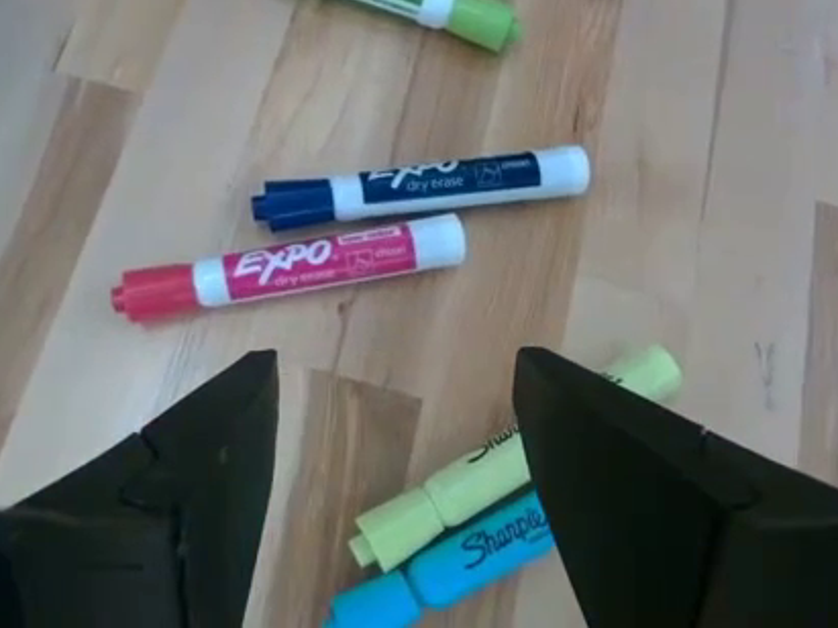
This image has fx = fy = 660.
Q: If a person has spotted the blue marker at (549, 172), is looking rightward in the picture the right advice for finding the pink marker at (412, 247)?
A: no
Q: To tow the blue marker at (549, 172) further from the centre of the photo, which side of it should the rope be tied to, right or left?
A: right
